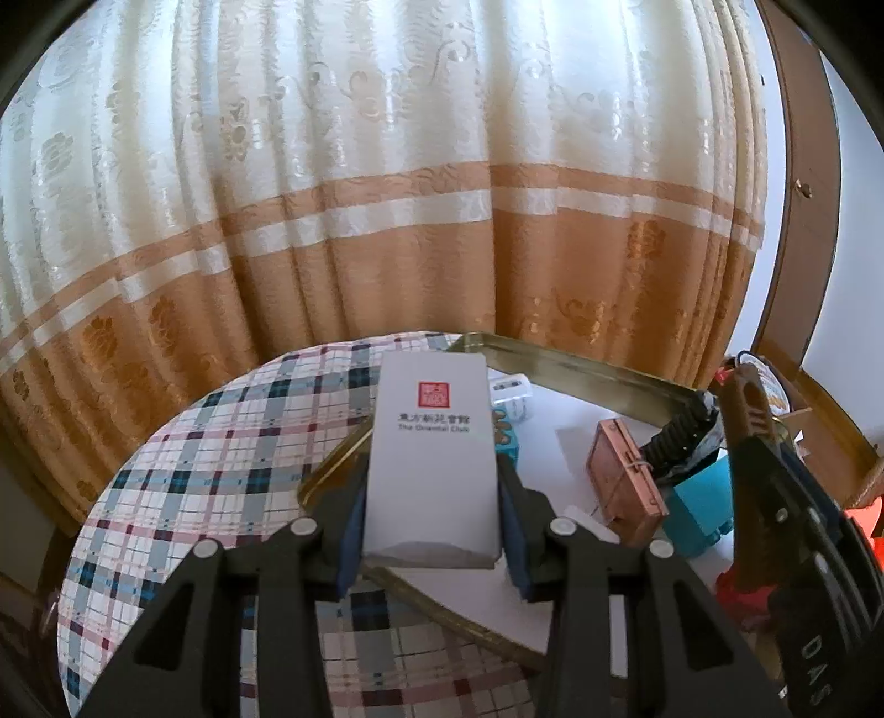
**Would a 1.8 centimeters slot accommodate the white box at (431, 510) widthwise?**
nope

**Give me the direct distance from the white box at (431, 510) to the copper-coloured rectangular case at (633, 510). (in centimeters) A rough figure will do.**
about 12 centimeters

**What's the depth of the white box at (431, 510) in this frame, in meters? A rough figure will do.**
about 0.09 meters

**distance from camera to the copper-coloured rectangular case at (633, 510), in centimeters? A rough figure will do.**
about 14 centimeters

